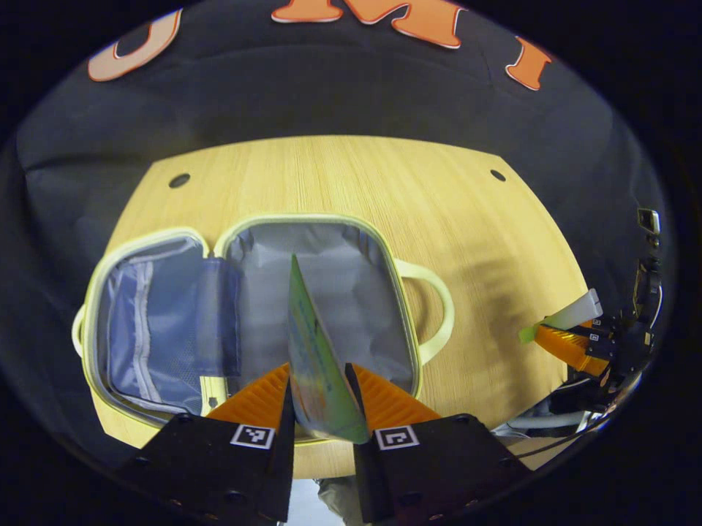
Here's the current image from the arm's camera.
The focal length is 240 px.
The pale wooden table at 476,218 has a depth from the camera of 44 centimeters.
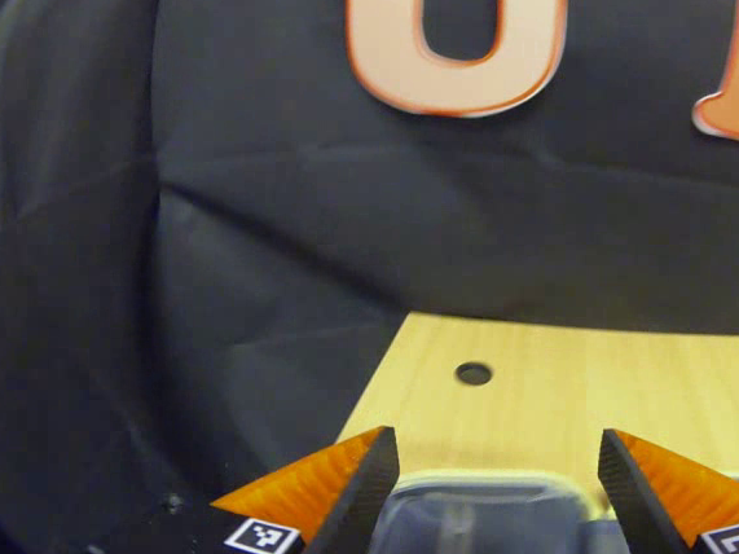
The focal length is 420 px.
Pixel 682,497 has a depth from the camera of 7 centimeters.
